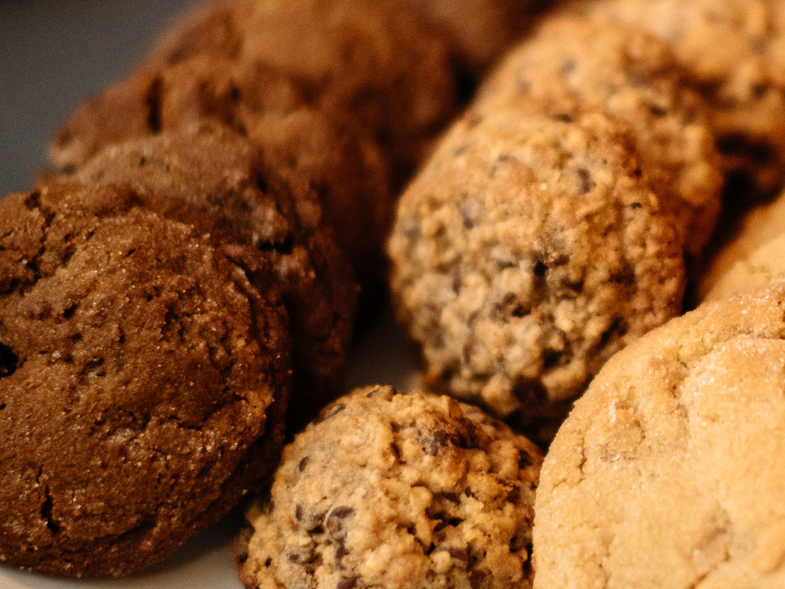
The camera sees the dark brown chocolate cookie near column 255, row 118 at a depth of 0.406 m.
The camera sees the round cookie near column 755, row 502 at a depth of 0.344 m.
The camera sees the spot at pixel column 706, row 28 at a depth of 0.419 m.
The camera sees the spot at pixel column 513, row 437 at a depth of 0.383 m.
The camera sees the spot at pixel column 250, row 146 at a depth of 0.394 m.
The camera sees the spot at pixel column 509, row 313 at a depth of 0.375 m.
